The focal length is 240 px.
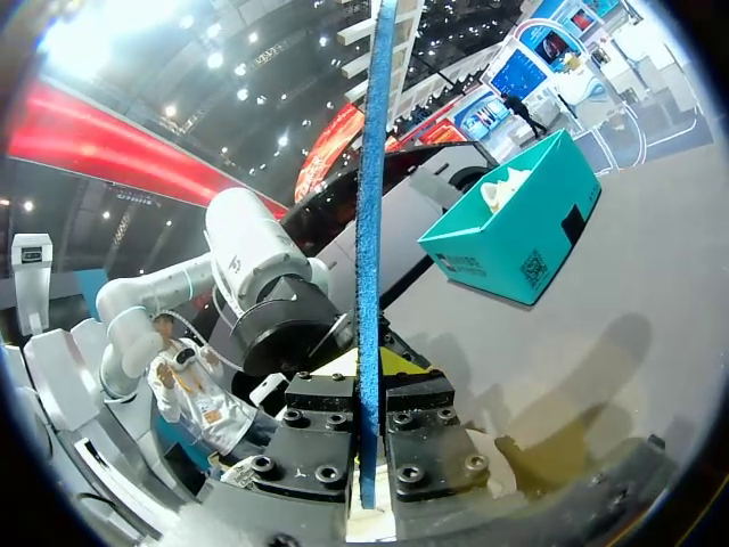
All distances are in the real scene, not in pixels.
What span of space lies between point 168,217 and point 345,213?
17.931ft

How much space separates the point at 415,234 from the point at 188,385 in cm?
242.1

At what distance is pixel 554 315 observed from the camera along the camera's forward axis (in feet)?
0.770

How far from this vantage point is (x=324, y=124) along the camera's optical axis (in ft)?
19.990

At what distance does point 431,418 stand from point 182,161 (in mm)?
6261

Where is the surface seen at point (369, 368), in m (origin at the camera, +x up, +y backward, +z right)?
(-0.037, -0.078, 0.000)

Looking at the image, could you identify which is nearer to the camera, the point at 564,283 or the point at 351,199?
the point at 564,283

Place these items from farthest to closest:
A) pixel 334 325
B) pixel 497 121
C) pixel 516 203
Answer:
pixel 497 121 > pixel 516 203 > pixel 334 325

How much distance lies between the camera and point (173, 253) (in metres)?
5.145

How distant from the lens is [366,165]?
74 millimetres

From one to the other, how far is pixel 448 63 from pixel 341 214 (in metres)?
7.172

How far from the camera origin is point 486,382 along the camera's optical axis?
24.7 centimetres

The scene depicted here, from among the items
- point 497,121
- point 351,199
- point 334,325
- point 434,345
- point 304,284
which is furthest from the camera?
point 497,121

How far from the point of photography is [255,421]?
1.055m

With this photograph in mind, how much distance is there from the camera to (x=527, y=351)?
0.231m

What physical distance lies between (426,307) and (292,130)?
671.1 cm

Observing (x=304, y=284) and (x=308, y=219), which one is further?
(x=308, y=219)

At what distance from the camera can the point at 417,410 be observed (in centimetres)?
7.1

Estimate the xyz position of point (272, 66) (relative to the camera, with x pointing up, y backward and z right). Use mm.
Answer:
(4351, -3736, -2153)

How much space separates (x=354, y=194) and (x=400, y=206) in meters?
0.515

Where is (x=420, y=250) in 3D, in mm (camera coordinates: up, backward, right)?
(133, -2593, 557)

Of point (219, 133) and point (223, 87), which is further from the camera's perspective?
point (219, 133)

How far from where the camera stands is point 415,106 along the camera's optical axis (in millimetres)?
6236
